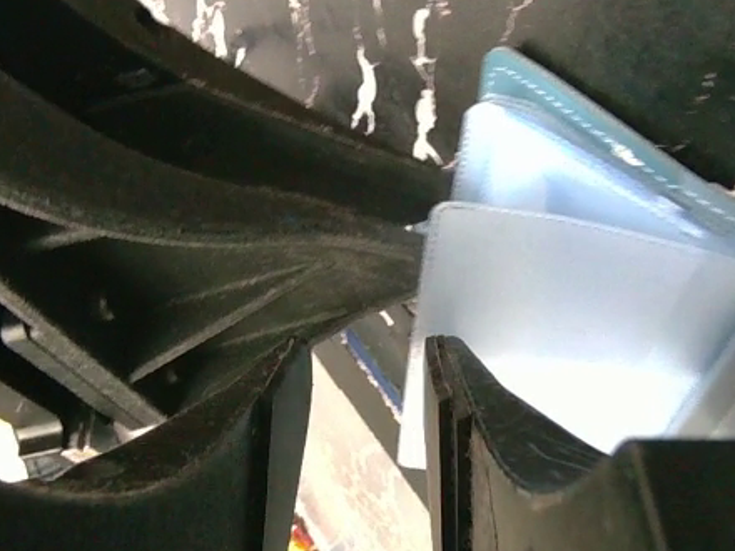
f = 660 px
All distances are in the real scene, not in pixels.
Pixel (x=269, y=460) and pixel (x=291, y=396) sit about 0.022 metres from each other.
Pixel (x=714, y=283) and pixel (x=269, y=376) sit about 0.084 metres from each other.
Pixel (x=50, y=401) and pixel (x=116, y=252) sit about 0.035 metres from each other.
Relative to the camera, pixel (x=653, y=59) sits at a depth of 0.124 metres.
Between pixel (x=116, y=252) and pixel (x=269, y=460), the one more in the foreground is pixel (x=269, y=460).
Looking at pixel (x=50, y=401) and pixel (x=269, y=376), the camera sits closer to pixel (x=269, y=376).
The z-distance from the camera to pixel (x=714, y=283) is 0.121 metres.
